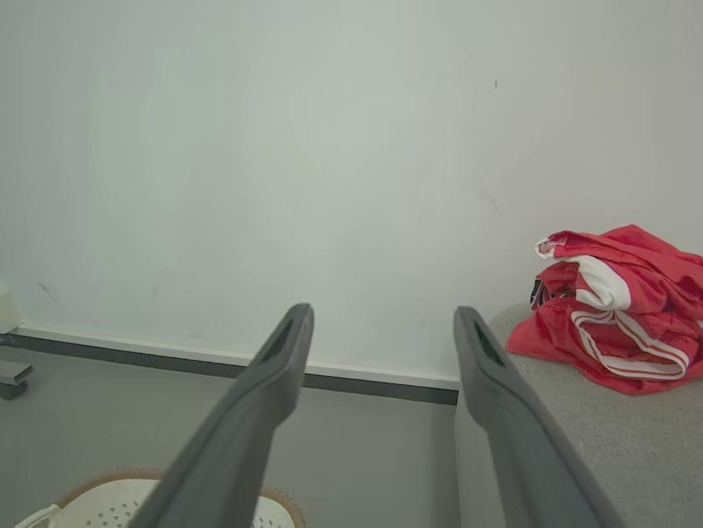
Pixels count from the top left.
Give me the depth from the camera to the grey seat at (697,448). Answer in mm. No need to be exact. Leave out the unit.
216
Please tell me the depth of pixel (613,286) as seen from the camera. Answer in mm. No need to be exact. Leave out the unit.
260
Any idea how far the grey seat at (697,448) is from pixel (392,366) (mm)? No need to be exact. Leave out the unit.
534
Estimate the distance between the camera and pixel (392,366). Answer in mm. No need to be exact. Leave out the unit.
716
